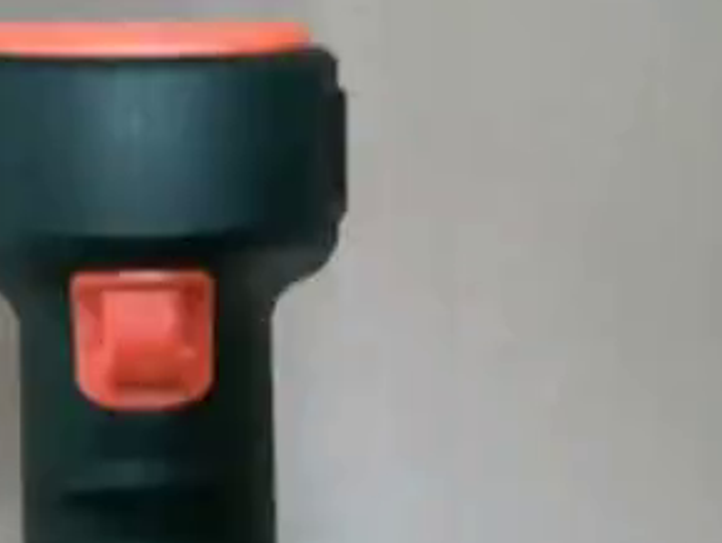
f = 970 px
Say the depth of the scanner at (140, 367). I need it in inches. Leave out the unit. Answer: 3.8
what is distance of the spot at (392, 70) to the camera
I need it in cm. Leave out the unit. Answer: 24.2
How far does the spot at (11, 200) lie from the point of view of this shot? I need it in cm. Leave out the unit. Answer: 9.3
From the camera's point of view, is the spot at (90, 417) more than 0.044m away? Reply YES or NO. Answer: YES
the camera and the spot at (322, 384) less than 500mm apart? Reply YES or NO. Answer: YES
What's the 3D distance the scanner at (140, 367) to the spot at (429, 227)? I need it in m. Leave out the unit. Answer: 0.165
